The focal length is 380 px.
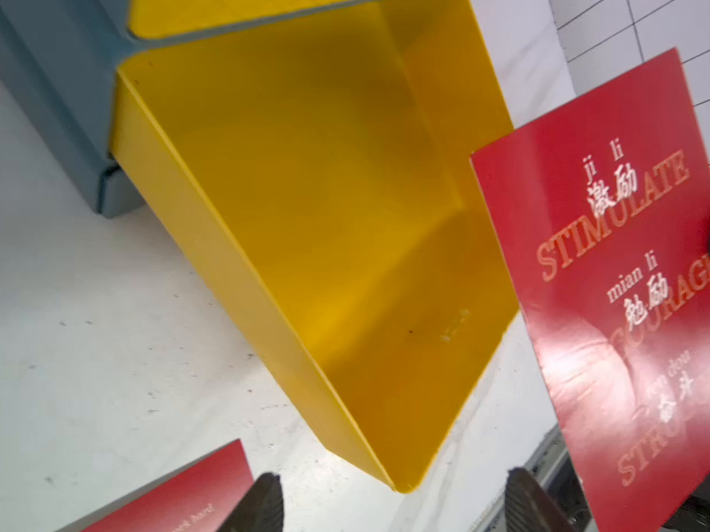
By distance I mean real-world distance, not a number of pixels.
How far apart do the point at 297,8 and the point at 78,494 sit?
0.737 ft

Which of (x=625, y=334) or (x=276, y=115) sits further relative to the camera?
(x=276, y=115)

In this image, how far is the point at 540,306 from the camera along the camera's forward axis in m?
0.110

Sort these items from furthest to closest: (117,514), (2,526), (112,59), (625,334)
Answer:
1. (117,514)
2. (2,526)
3. (625,334)
4. (112,59)

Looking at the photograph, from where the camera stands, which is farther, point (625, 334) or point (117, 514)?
point (117, 514)

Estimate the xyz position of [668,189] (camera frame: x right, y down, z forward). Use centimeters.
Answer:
(10.8, -2.5, 12.4)

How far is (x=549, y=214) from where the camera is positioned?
110mm

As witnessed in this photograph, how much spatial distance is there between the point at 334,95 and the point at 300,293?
10.5 centimetres

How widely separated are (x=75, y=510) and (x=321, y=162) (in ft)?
0.654

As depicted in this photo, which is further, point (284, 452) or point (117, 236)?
point (284, 452)

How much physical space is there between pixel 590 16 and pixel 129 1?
2.345 feet

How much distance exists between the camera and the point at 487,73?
225 millimetres

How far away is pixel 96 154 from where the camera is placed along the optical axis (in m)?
0.157

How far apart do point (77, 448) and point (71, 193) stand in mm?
120

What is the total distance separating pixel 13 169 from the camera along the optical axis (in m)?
0.201

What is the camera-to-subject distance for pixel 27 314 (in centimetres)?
19.6

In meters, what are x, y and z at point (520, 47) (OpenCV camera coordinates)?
(0.231, -0.283, 0.516)

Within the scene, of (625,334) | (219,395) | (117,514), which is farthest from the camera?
(219,395)

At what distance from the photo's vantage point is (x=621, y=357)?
0.119 meters

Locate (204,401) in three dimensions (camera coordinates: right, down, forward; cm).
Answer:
(-8.7, 7.5, 23.3)

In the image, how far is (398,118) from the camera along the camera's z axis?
24.8 centimetres

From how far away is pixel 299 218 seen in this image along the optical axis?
19.7 centimetres

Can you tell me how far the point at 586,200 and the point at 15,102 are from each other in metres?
0.262
